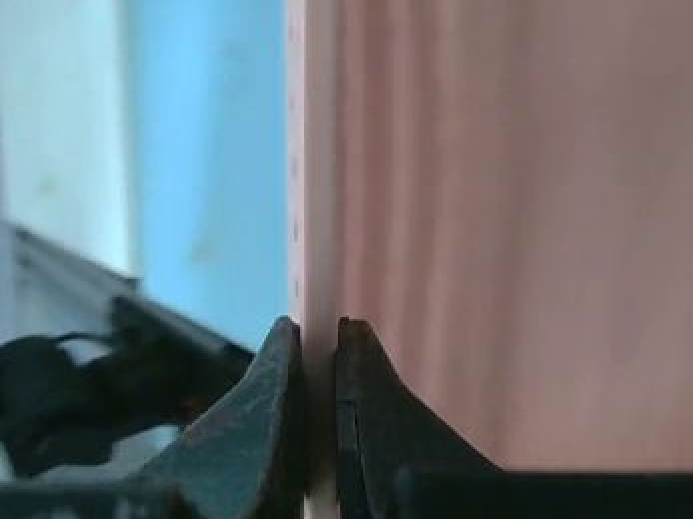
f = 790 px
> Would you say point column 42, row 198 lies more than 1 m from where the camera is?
No
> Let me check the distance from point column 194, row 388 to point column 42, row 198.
0.168 m
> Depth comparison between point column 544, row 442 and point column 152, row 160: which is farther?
Point column 152, row 160
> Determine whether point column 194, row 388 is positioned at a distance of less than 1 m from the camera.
Yes
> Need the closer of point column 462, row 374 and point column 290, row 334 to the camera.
Point column 290, row 334
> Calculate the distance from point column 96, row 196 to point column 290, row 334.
0.370 m
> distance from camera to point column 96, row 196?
0.468 m
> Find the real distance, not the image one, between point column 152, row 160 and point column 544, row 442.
0.269 m
